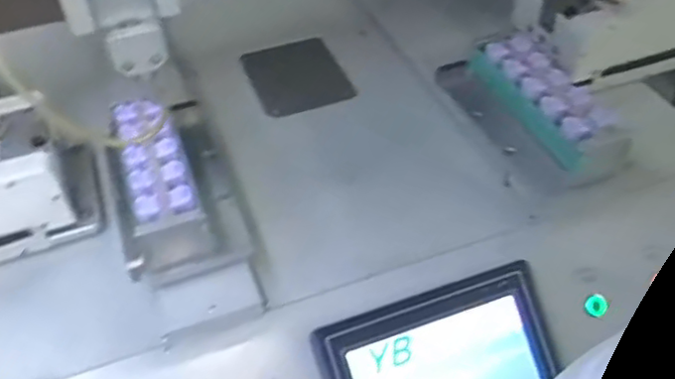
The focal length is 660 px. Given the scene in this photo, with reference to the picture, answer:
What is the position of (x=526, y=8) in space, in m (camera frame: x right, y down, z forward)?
(0.226, -0.216, 0.787)

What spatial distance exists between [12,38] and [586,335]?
76.2 cm

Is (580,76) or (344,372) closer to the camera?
(344,372)

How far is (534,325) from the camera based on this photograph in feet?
1.928

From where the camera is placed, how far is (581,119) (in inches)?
23.74

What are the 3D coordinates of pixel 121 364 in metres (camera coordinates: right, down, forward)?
(-0.170, 0.138, 0.518)

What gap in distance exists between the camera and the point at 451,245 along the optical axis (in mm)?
613

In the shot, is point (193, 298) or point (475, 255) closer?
point (193, 298)

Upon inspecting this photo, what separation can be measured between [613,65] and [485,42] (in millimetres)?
175

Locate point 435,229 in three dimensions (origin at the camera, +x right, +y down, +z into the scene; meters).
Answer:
(0.093, 0.038, 0.628)

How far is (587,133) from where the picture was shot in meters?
0.590

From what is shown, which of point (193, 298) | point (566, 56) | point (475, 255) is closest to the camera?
point (193, 298)

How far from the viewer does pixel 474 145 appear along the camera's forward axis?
0.675 meters

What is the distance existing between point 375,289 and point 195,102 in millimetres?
283

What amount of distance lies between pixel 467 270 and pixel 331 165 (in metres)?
0.188

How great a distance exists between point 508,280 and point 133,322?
1.121ft

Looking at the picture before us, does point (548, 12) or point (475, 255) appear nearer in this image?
point (475, 255)

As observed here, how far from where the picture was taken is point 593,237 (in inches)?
24.37

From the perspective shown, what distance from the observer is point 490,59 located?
686mm

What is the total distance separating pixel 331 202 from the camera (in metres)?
0.655

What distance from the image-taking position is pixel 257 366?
1.756 feet

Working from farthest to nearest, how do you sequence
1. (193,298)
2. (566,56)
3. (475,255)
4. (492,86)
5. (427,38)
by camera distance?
(427,38), (566,56), (492,86), (475,255), (193,298)

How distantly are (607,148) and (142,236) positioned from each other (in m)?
0.409
